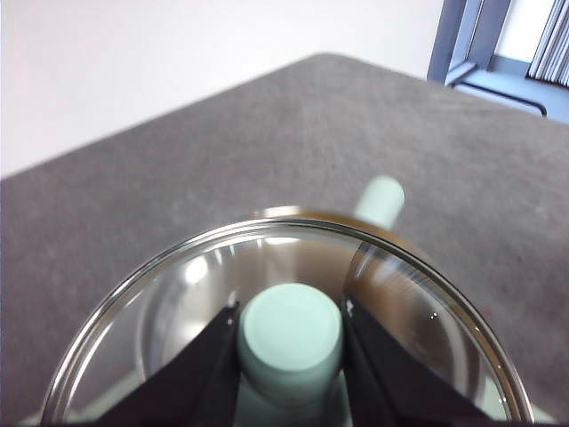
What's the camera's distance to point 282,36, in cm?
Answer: around 78 cm
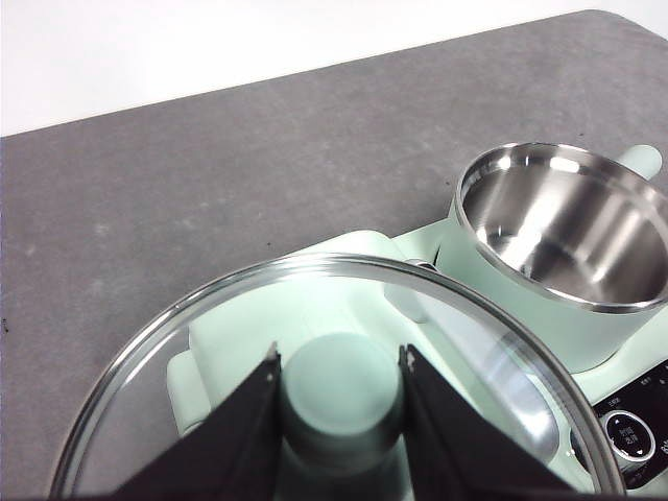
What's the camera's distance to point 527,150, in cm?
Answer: around 37 cm
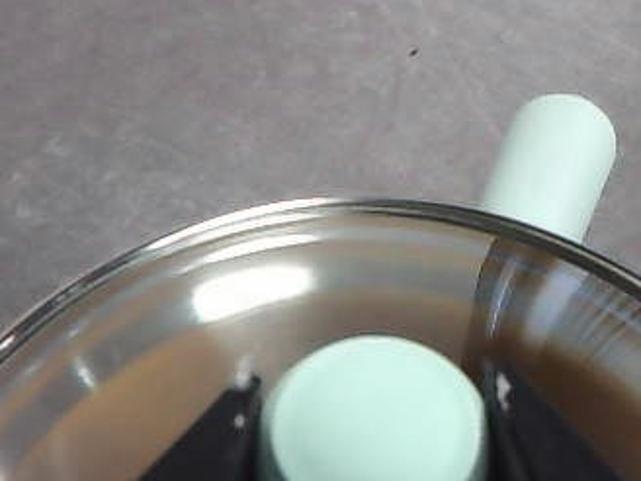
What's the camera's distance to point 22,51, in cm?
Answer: around 48 cm
